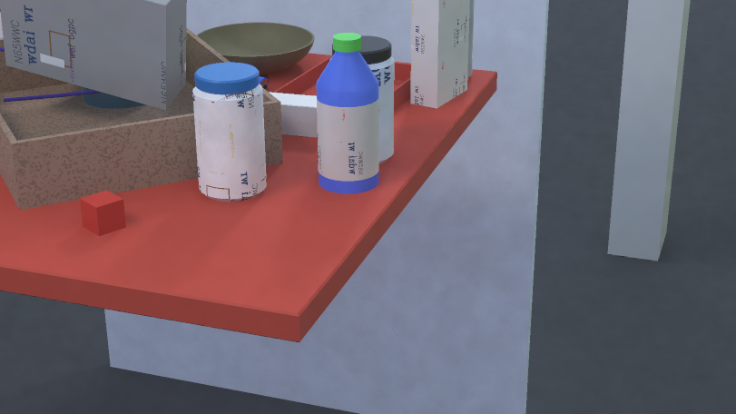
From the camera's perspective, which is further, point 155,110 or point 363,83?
point 155,110

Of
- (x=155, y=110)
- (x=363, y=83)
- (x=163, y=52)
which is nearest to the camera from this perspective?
(x=363, y=83)

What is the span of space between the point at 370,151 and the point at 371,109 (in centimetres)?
4.7

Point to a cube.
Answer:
[103, 212]

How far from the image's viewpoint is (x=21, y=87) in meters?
1.68

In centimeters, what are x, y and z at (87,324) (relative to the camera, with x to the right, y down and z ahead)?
(-61.8, 25.9, 274.9)

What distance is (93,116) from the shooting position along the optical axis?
1581mm

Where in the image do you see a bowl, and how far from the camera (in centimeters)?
(260, 44), 182.8 centimeters

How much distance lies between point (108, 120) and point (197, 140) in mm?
283

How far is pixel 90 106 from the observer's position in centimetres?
161.6

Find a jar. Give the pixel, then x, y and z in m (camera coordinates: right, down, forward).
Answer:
[230,132], at (-0.144, -0.078, 1.302)

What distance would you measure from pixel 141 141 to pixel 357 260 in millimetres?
285

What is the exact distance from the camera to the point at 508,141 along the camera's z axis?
209.9cm

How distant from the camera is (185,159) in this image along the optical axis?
1.39m

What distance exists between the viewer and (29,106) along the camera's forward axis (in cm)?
161.7

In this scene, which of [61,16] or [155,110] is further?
[155,110]

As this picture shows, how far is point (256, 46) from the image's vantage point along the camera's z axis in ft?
5.99

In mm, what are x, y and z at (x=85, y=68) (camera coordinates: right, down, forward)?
(-339, -166, 1502)

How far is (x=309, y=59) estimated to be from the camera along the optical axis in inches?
71.24

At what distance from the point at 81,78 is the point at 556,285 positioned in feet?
5.37

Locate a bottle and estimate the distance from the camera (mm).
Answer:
[348, 120], 1325 mm
